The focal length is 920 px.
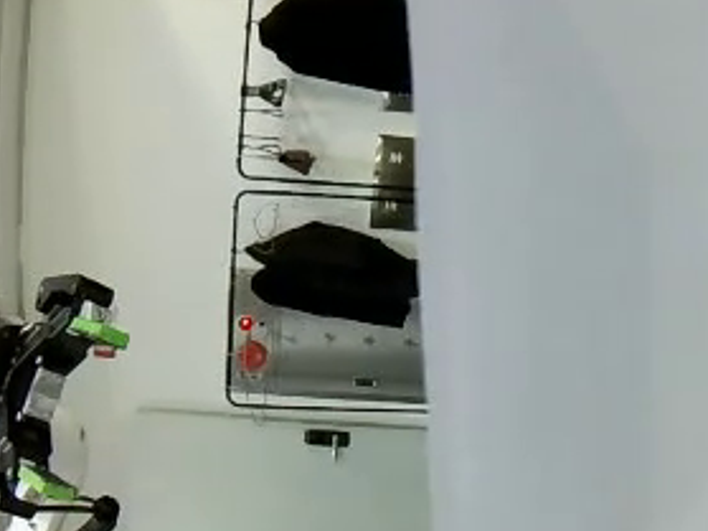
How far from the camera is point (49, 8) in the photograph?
4126mm

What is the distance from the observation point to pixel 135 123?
4.231 m

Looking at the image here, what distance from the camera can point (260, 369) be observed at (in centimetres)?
458.7

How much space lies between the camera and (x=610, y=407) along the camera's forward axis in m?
0.155

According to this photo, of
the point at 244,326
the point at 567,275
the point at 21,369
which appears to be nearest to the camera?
the point at 567,275

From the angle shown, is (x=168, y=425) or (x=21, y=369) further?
(x=168, y=425)

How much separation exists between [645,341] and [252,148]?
416.5 centimetres

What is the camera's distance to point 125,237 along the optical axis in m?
4.361

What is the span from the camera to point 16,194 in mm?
4251

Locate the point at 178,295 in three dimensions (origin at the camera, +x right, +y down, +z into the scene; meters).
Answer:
(-0.859, 0.141, 4.432)

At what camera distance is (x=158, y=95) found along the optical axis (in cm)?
420.3

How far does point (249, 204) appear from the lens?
4.325m

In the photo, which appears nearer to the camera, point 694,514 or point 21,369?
point 694,514

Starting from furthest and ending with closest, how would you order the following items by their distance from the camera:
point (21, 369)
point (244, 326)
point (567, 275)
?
point (244, 326)
point (21, 369)
point (567, 275)

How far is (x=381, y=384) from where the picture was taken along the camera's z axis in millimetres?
4622

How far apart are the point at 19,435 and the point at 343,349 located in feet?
13.303

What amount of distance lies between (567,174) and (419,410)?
4.525 m

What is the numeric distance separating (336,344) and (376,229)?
635 millimetres

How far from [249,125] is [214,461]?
1.720 m

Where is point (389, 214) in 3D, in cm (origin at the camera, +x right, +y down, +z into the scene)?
(16.4, -23.9, 430.2)

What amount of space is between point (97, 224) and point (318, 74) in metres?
1.323

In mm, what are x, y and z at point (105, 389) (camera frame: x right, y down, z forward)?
(-1280, 616, 4549)

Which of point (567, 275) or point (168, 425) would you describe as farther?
point (168, 425)
